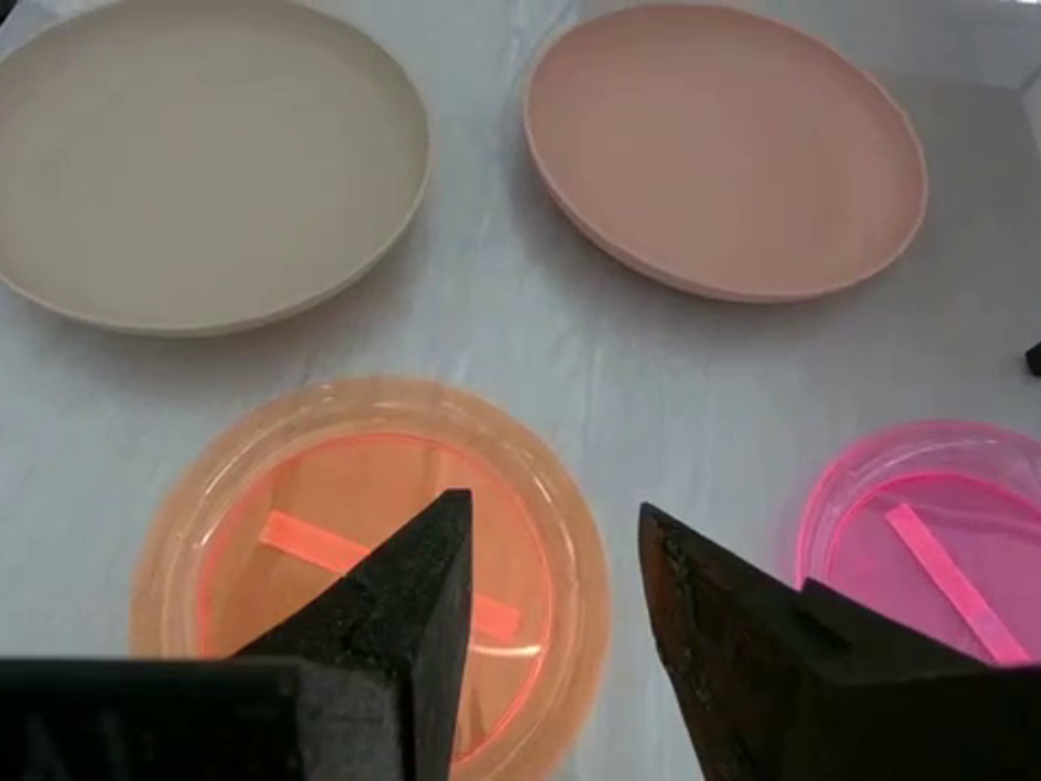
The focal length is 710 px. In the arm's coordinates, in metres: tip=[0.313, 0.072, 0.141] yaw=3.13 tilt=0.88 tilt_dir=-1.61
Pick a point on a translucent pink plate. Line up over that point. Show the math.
Translucent pink plate: at (968, 532)
Spot straight below the gripper: (500, 661)
Error right in the image: about 0.180 m
Error up in the image: about 0.048 m
Image right, in the arm's axes = (cos(yaw), sin(yaw)) = (cos(3.13), sin(3.13)) = (-1.000, 0.012)
Image up, in the arm's axes = (-sin(yaw), cos(yaw)) = (-0.012, -1.000)
Move = error right * image right + error up * image up = 0.180 * (-1.000, 0.012) + 0.048 * (-0.012, -1.000) = (-0.181, -0.046) m
Goal = tip + move = (0.313, 0.072) + (-0.181, -0.046) = (0.132, 0.026) m
Distance to move = sqrt((-0.181)^2 + (-0.046)^2) = 0.187 m
Lined up to begin with (within 0.02 m)? 0.187 >= 0.02, so no
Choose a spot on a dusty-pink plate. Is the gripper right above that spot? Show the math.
Dusty-pink plate: at (727, 152)
Spot straight below the gripper: (500, 661)
Error right in the image: about 0.117 m
Error up in the image: about 0.240 m
Image right, in the arm's axes = (cos(yaw), sin(yaw)) = (cos(3.13), sin(3.13)) = (-1.000, 0.012)
Image up, in the arm's axes = (-sin(yaw), cos(yaw)) = (-0.012, -1.000)
Move = error right * image right + error up * image up = 0.117 * (-1.000, 0.012) + 0.240 * (-0.012, -1.000) = (-0.120, -0.239) m
Goal = tip + move = (0.313, 0.072) + (-0.120, -0.239) = (0.193, -0.167) m
Distance to move = sqrt((-0.120)^2 + (-0.239)^2) = 0.267 m
Lined up (within 0.02 m)? 0.267 >= 0.02, so no
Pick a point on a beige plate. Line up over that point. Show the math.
Beige plate: at (187, 144)
Spot straight below the gripper: (500, 661)
Error right in the image: about -0.141 m
Error up in the image: about 0.217 m
Image right, in the arm's axes = (cos(yaw), sin(yaw)) = (cos(3.13), sin(3.13)) = (-1.000, 0.012)
Image up, in the arm's axes = (-sin(yaw), cos(yaw)) = (-0.012, -1.000)
Move = error right * image right + error up * image up = -0.141 * (-1.000, 0.012) + 0.217 * (-0.012, -1.000) = (0.138, -0.219) m
Goal = tip + move = (0.313, 0.072) + (0.138, -0.219) = (0.451, -0.147) m
Distance to move = sqrt(0.138^2 + (-0.219)^2) = 0.259 m
Lined up to begin with (within 0.02 m)? 0.259 >= 0.02, so no
